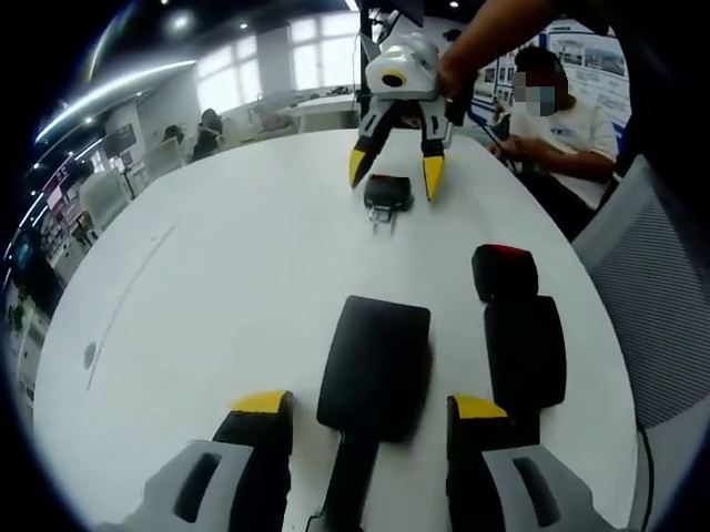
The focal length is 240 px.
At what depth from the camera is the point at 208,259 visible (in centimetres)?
21.6

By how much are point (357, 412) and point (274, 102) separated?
4166 mm

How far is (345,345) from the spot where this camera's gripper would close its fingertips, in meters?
0.032

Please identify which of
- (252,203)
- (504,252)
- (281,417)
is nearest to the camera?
(281,417)

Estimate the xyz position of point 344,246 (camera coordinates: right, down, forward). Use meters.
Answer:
(-0.021, -0.037, 0.215)

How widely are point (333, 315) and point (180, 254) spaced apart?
0.231 metres

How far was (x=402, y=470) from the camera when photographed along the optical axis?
0.317 feet

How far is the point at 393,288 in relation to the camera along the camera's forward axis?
179 millimetres

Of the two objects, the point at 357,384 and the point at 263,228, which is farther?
the point at 263,228

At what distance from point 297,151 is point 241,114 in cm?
433.1

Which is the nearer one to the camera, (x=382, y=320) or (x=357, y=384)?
(x=357, y=384)

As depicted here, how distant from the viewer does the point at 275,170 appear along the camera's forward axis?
1.231ft

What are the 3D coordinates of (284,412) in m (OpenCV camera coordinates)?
(-0.036, 0.055, 0.088)

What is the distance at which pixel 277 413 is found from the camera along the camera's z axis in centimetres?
8.4

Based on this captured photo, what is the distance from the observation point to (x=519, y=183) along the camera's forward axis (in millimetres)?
325

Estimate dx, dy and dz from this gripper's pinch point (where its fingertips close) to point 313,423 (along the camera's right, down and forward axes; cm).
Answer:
(-3.4, 2.0, 0.1)

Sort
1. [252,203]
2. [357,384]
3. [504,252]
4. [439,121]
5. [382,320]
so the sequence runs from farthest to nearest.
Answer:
1. [252,203]
2. [439,121]
3. [504,252]
4. [382,320]
5. [357,384]

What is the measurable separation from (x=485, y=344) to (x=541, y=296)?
0.177 ft

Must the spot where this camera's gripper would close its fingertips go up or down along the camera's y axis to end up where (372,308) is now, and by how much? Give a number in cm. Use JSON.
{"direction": "up", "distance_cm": 4.6}

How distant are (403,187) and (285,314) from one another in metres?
0.176

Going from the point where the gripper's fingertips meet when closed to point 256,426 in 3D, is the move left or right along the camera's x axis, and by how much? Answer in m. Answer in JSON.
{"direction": "left", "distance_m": 0.047}

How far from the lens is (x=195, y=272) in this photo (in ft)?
0.670

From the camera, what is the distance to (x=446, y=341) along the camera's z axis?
0.148 m

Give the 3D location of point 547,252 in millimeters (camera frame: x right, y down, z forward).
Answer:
(201, -38, 204)

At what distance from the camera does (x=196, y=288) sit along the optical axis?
18.9 cm

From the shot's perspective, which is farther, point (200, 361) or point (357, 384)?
point (200, 361)

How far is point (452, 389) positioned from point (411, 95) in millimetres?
292
